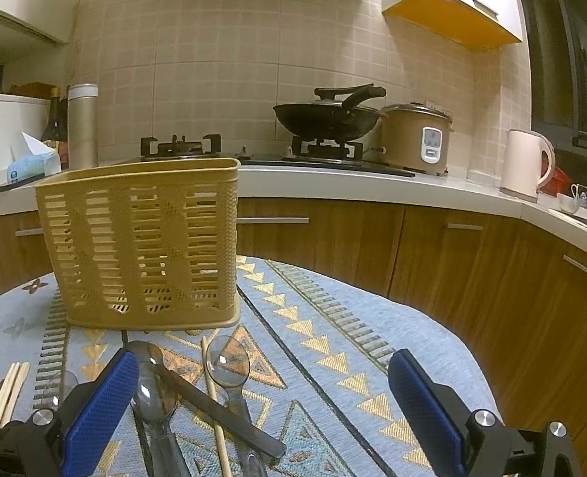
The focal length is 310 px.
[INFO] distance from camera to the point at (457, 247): 29 inches.
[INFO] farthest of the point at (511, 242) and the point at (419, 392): The point at (511, 242).
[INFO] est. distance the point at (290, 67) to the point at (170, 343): 42 inches.
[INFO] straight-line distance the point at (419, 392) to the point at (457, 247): 30 inches.
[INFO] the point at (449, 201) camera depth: 26 inches.
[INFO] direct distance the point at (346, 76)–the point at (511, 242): 33 inches.
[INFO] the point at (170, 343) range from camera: 9 inches.
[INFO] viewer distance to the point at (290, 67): 40 inches.
